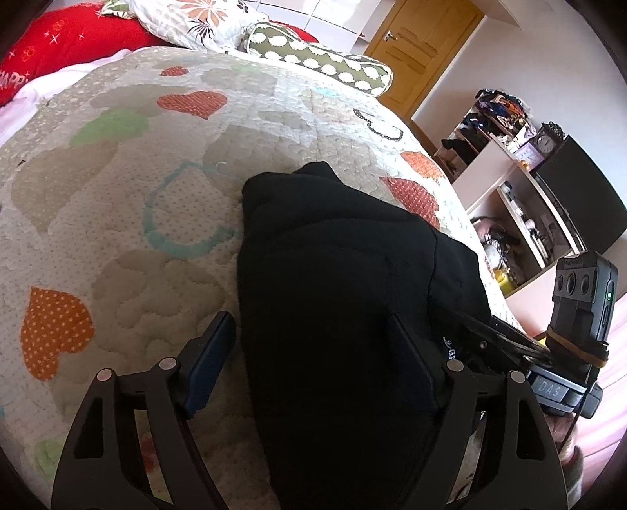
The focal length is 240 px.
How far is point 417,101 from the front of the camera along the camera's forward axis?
2.44 m

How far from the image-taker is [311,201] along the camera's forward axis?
0.14 meters

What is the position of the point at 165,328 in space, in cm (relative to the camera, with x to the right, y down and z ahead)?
(-7.2, 3.6, 10.1)

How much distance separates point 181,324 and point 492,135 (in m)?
1.83

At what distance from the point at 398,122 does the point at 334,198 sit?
1.567 ft

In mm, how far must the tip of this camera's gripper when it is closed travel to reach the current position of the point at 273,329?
31

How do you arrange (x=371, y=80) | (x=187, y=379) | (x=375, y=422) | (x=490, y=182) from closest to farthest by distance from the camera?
(x=187, y=379)
(x=375, y=422)
(x=371, y=80)
(x=490, y=182)

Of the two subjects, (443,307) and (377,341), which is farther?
(443,307)

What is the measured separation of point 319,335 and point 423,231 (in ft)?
0.34

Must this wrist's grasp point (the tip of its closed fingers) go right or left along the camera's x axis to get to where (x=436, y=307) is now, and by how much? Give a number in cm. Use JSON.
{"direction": "right", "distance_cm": 7.8}

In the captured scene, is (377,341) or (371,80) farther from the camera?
(371,80)

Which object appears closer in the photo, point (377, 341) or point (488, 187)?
point (377, 341)

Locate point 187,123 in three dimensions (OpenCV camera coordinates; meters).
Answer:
(-0.128, -0.137, 0.199)

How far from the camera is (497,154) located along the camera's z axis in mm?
1103

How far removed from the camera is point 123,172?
0.451 feet

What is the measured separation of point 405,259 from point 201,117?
24.4cm

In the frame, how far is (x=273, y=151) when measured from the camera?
0.712 feet

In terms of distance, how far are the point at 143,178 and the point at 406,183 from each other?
28.9 centimetres

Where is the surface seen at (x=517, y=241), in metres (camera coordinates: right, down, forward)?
(1.375, -0.099, 1.165)

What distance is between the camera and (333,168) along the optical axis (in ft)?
0.79

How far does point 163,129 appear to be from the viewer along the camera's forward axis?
181 mm

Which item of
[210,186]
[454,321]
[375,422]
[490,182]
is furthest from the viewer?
[490,182]

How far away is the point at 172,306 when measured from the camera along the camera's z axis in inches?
4.27

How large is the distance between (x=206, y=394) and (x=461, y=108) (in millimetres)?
2958

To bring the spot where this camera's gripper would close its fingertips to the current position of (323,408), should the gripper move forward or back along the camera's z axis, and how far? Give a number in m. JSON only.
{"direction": "back", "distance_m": 0.039}

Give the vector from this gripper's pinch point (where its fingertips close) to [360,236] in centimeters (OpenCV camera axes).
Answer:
(2.8, -4.6, 0.4)

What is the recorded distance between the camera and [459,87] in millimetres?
1856
